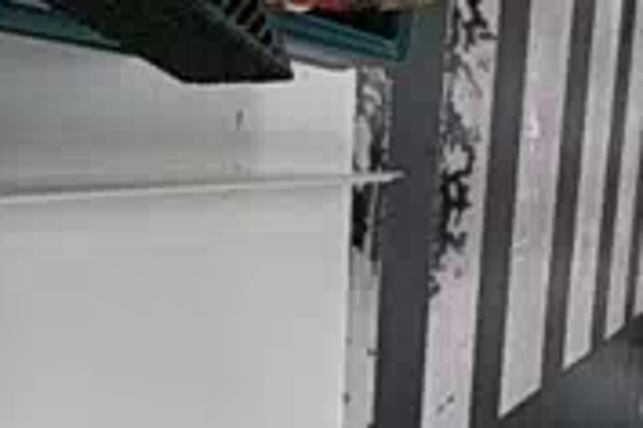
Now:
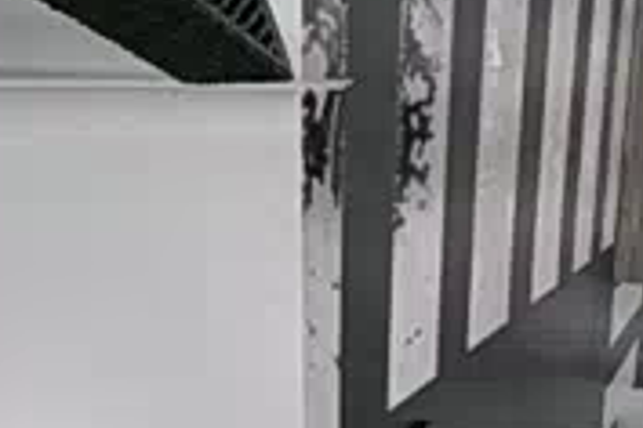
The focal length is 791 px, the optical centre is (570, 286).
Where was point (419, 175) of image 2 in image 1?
[456, 243]
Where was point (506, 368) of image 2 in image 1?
out of view
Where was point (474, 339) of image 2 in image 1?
[505, 405]
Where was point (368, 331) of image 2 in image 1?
[401, 398]
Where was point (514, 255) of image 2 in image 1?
[547, 322]
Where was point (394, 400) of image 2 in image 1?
out of view
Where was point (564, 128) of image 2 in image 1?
[599, 196]
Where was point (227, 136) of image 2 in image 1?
[278, 229]
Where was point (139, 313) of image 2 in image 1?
[186, 406]
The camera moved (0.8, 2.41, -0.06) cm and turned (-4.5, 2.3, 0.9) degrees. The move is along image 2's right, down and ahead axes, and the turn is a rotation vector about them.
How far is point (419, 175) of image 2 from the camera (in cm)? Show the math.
Match in image 1: (456, 243)
Lens distortion: small
Without the rotation = (456, 243) rotated by (4.5, -2.3, -0.9) degrees = (421, 182)
Shift in y = 182 - 175 = 7 px, too small to triangulate
Estimated depth ≈ 266.7 cm
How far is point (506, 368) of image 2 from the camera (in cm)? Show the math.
Match in image 1: out of view, so can't triangulate
Estimated depth ≈ 396.1 cm
